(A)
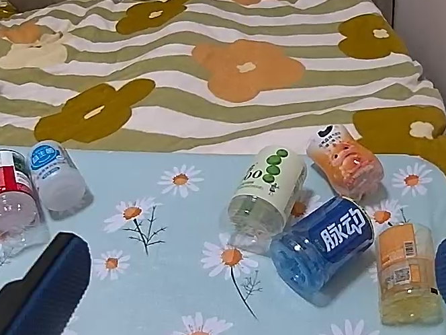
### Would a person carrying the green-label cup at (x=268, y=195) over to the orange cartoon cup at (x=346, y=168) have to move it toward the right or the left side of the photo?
Right.

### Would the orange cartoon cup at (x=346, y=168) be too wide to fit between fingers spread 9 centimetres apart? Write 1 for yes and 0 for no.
0

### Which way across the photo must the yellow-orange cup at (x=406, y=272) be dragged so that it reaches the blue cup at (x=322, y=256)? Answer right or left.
Left.

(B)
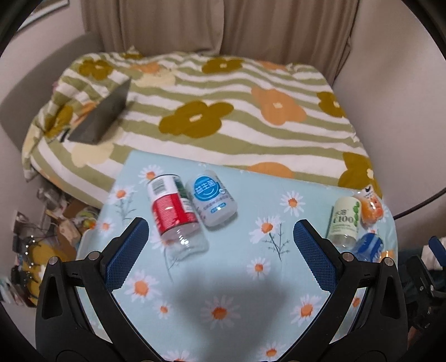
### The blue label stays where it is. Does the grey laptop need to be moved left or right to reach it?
Right.

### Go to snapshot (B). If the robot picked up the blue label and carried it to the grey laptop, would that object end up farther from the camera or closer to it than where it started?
Farther.

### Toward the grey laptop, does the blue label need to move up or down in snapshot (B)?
Up.

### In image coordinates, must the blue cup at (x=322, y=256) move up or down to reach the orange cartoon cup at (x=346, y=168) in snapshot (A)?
Up.

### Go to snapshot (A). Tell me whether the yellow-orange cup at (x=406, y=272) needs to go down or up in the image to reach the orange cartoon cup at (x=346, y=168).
Up.

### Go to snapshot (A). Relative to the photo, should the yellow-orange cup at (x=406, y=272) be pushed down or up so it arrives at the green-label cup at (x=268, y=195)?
Up.

